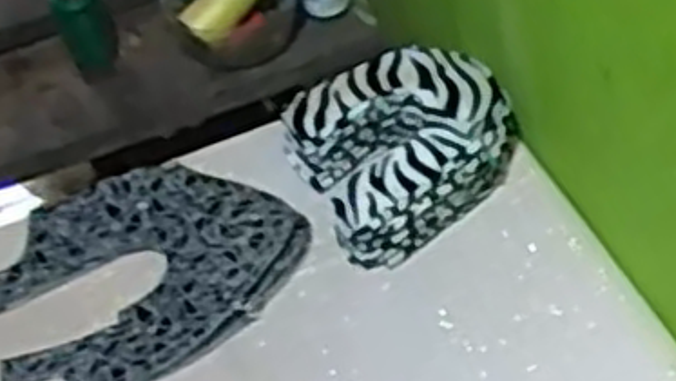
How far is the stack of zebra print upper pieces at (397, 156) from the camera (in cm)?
94.7
